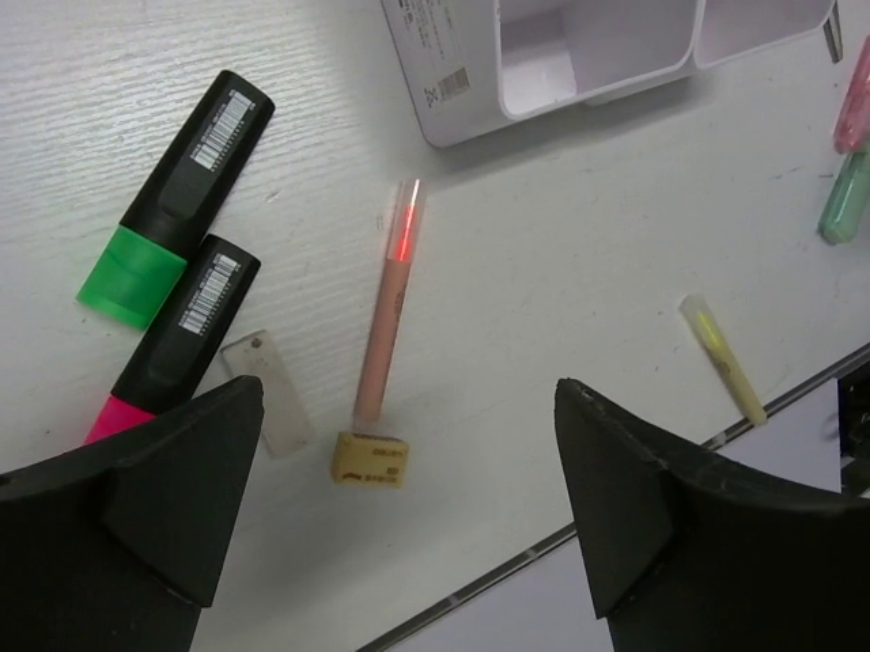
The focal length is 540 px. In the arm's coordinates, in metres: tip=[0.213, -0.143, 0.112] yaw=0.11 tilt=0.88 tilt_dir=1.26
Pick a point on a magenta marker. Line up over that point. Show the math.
Magenta marker: at (167, 366)
Where the gripper would land: (316, 346)
Gap right in the picture ~ -0.061 m
Gap up in the picture ~ -0.002 m
Picture right, in the arm's axes = (cos(yaw), sin(yaw)) = (cos(0.11), sin(0.11)) = (0.994, 0.110)
Picture up, in the arm's axes = (-sin(yaw), cos(yaw)) = (-0.110, 0.994)
Move = gap right * picture right + gap up * picture up = -0.061 * (0.994, 0.110) + (-0.002) * (-0.110, 0.994) = (-0.060, -0.009) m
Goal = tip + move = (0.213, -0.143) + (-0.060, -0.009) = (0.153, -0.152) m
Length of the move = sqrt((-0.060)**2 + (-0.009)**2) = 0.061 m
Lined up before the move (within 0.02 m)? 0.061 >= 0.02, so no
